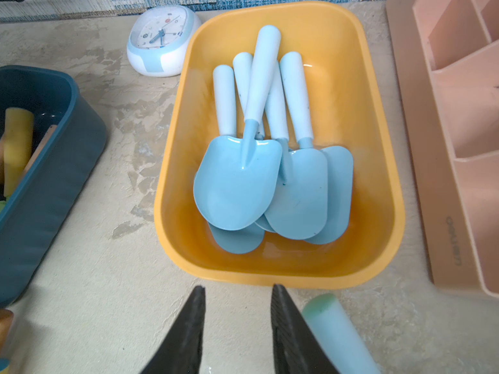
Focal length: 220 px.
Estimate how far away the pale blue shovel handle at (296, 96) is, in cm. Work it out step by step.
True size ≈ 10.8 cm
Edge pixels: (289, 52), (305, 148)
Size in the image = √((305 - 289)² + (148 - 52)²) = 97 px
Distance = focal length × true size / size in the image = 220 × 10.8 / 97 = 24.5 cm
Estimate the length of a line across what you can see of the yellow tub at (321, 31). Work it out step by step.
True size ≈ 16.5 cm
Edge pixels: (167, 138), (391, 148)
Size in the image = √((391 - 167)² + (148 - 138)²) = 224 px
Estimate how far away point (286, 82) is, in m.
0.239
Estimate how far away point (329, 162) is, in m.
0.202
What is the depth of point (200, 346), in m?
0.084
